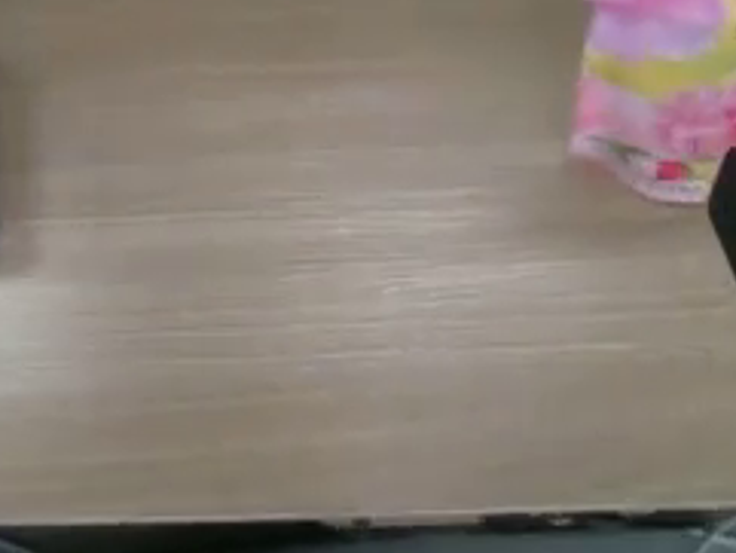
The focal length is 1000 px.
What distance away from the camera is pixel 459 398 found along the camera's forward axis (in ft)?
1.42

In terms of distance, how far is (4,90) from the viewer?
478mm

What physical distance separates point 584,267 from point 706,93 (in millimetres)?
102

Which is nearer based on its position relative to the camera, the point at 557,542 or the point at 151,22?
the point at 151,22

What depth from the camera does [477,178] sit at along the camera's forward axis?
0.46m

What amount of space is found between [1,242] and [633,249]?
28.6 cm

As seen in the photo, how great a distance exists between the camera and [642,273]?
1.460ft

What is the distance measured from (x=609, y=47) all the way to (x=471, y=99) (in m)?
0.12

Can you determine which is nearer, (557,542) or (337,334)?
(337,334)

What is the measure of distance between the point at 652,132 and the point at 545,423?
125mm

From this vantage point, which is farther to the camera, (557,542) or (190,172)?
(557,542)

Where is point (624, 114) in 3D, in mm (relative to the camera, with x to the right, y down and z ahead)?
(99, -64, 403)

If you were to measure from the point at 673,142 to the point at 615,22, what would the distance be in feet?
0.25

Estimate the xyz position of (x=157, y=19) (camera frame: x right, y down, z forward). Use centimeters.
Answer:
(-10.6, -12.9, 48.8)

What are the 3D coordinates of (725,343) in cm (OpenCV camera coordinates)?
(14.5, 2.7, 43.5)

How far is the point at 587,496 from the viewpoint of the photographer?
16.53 inches

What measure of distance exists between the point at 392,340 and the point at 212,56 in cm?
16.6

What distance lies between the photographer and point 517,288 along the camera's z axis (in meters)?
0.44

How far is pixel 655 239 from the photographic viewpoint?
44.9 cm

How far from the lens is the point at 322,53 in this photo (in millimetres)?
480

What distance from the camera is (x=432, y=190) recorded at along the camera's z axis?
1.504 ft
